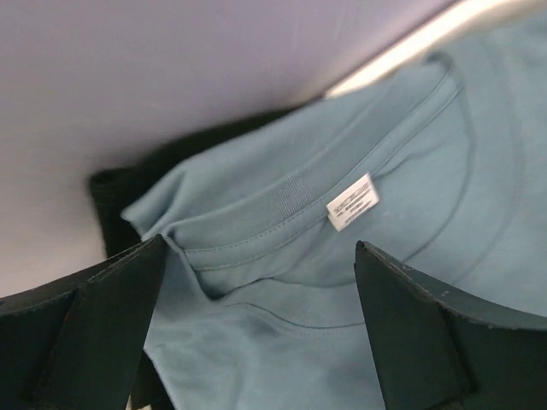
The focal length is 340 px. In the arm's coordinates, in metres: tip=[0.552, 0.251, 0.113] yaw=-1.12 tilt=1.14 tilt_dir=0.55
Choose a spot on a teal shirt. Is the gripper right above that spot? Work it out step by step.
Teal shirt: at (257, 328)
Going straight down, the gripper lands at: (262, 248)
Offset right in the picture ≈ -0.012 m
Offset up in the picture ≈ -0.040 m
Picture right, in the arm's axes = (cos(yaw), sin(yaw)) = (cos(-1.12), sin(-1.12)) = (0.436, -0.900)
Picture up, in the arm's axes = (-sin(yaw), cos(yaw)) = (0.900, 0.436)
Move = offset right × picture right + offset up × picture up = -0.012 × (0.436, -0.900) + (-0.040) × (0.900, 0.436) = (-0.041, -0.007) m
New position = tip + move = (0.552, 0.251) + (-0.041, -0.007) = (0.511, 0.244) m
Length of the move = √((-0.041)² + (-0.007)²) = 0.042 m
Lined up (within 0.02 m)? 0.042 ≥ 0.02, so no
